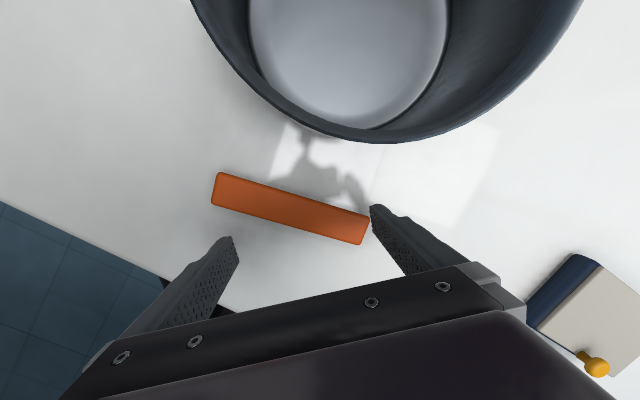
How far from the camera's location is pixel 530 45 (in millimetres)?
98

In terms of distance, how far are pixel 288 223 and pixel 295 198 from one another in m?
0.024

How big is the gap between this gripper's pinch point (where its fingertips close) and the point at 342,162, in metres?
0.070

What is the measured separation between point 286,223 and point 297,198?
2.5cm

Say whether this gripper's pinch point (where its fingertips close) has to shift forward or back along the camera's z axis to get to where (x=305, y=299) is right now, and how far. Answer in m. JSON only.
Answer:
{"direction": "back", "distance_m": 0.112}

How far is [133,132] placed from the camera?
0.182m

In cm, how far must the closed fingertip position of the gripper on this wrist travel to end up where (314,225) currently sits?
2.2

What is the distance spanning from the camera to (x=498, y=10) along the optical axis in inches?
4.98

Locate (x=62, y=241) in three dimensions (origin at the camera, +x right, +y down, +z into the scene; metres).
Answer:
(-1.248, 0.201, 1.102)

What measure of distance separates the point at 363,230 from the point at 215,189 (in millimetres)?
133

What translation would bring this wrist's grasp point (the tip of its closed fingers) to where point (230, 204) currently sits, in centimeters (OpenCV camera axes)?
(-6.3, -2.4, 1.0)

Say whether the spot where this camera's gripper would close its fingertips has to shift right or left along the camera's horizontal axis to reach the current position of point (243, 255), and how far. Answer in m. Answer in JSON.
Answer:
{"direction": "left", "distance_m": 0.059}

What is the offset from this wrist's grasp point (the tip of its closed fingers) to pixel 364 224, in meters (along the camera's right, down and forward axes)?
(0.054, -0.005, 0.022)

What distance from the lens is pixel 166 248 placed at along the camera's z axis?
20.8 cm

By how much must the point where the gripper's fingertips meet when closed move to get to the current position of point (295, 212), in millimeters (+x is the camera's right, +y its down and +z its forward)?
(-8, -16, 16)

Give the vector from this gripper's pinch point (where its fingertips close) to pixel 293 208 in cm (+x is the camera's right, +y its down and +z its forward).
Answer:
(-1.0, -2.0, 1.4)

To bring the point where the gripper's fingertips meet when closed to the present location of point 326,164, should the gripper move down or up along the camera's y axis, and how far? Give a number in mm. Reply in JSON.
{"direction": "up", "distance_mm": 58}

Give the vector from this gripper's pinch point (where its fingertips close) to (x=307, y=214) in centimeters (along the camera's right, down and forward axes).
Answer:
(0.2, -1.5, 1.7)

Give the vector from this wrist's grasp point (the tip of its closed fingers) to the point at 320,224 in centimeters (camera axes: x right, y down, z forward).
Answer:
(1.4, -0.6, 2.0)

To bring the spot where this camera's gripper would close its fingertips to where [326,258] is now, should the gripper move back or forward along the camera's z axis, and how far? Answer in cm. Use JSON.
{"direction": "forward", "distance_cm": 3.8}
